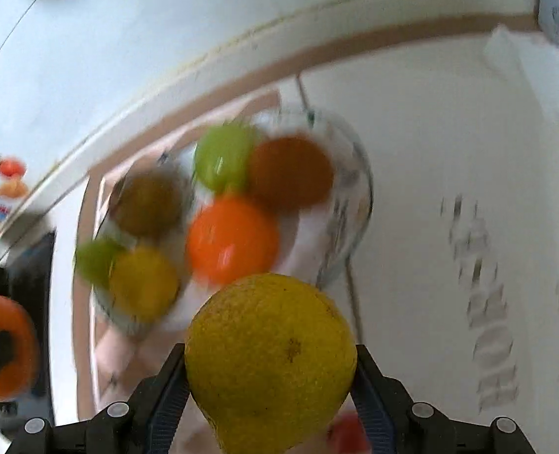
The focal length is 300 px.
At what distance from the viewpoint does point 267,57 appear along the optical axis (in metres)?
0.297

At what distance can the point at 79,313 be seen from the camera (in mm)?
308

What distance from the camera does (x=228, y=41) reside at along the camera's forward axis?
282 mm

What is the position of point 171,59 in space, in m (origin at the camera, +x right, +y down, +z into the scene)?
(-0.115, -0.190, 0.286)

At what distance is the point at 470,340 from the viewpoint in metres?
0.154

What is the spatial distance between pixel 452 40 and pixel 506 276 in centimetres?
23.8

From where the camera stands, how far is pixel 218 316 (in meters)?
0.091

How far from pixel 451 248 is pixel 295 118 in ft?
0.496

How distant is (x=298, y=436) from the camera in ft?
0.261

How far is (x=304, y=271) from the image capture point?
0.199 meters

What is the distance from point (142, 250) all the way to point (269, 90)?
0.201 meters

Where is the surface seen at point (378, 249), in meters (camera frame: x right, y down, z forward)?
(0.067, 0.014, 0.199)

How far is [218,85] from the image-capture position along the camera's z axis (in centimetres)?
32.1

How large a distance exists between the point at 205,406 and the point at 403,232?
16.5 cm

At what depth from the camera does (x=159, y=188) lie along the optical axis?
0.773ft

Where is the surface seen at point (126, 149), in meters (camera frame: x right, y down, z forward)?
(-0.202, -0.110, 0.365)

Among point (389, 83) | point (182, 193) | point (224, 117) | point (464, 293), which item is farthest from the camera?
point (224, 117)

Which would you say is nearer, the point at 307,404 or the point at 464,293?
the point at 307,404

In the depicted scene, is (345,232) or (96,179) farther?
(96,179)

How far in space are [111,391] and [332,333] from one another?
286 millimetres

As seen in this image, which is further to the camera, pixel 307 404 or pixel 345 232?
pixel 345 232

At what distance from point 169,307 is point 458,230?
0.223 meters

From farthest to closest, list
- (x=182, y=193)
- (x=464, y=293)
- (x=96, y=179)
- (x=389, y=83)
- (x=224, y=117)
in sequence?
(x=96, y=179) → (x=224, y=117) → (x=182, y=193) → (x=389, y=83) → (x=464, y=293)
